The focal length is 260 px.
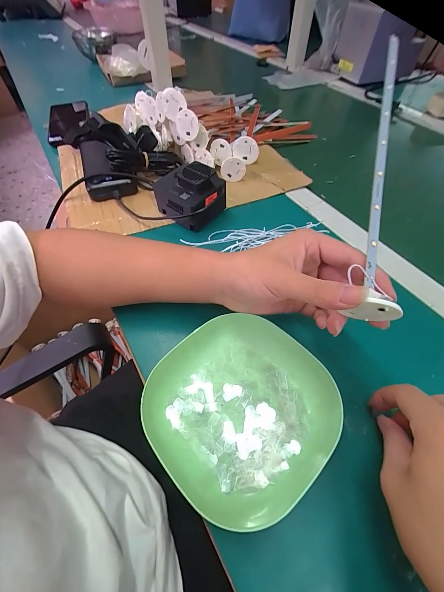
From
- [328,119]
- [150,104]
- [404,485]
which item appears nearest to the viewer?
[404,485]

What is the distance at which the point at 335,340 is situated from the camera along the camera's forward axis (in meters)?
0.27

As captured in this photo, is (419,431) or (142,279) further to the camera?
(142,279)

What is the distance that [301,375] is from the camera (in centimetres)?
23.6

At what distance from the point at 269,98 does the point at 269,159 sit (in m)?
0.50

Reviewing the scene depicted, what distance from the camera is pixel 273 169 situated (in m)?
0.45

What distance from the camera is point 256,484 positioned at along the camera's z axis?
7.72 inches

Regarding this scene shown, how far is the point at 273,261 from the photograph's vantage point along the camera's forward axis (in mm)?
197

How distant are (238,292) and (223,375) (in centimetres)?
8.6

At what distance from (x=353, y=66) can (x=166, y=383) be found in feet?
3.08

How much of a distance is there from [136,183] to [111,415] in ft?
1.19

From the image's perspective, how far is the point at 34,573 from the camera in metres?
0.22

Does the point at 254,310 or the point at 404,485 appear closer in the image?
the point at 404,485

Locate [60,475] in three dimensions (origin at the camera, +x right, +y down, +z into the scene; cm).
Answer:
(-19.0, 21.1, 30.6)

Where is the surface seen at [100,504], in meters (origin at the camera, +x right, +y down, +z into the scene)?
(-0.139, 0.240, 0.299)

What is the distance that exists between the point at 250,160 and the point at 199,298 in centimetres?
29.3

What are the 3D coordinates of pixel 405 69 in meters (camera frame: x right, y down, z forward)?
(0.499, -0.615, 0.708)

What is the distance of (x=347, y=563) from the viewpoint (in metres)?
0.18

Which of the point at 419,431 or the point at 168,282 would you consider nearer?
the point at 419,431

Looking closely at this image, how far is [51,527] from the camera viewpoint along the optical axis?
0.843 ft

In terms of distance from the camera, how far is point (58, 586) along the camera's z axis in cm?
22.6

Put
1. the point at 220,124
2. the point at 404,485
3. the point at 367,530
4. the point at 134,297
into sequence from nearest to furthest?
the point at 404,485 → the point at 367,530 → the point at 134,297 → the point at 220,124

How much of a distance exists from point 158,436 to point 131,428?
21.8 cm
